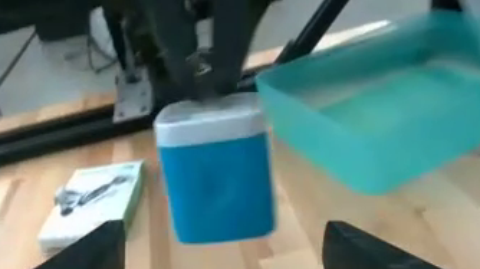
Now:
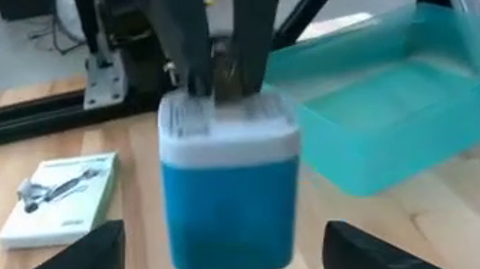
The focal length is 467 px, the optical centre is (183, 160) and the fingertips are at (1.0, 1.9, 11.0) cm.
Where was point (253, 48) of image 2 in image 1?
[226, 55]
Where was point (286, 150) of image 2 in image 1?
[252, 128]
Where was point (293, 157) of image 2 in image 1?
[260, 134]
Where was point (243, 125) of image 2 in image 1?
[216, 118]
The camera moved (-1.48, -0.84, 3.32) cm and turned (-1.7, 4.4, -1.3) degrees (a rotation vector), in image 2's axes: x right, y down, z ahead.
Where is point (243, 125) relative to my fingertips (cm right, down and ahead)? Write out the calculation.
In image 1: (216, 118)
Lens distortion: small
With the camera's turn undone = (216, 118) rotated by (1.7, -4.4, 1.3) degrees = (181, 104)
Parallax in x = 181 - 243 = -62 px
Pixels from centre = 181 - 183 = -2 px
Depth = (focal length * move right - pixels from centre * move ahead) / parallax = (467 * (-1.48) - (-2) * 3.32) / (-62) = (-691.16 - (-6.64)) / (-62) = -684.52 / (-62) = 11.0 cm
Right of the camera = (x - centre x) * depth / focal length = (243 - 183) * 11.0 / 467 = 1.4 cm
Down from the camera = (y - centre y) * depth / focal length = (125 - 160) * 11.0 / 467 = -0.8 cm
From the fingertips = (right, down, depth) - fingertips = (1.4, -0.8, 11.0) - (1.0, 1.9, 11.0) = (0.4, -2.7, 0.0) cm
Between the fingers? no
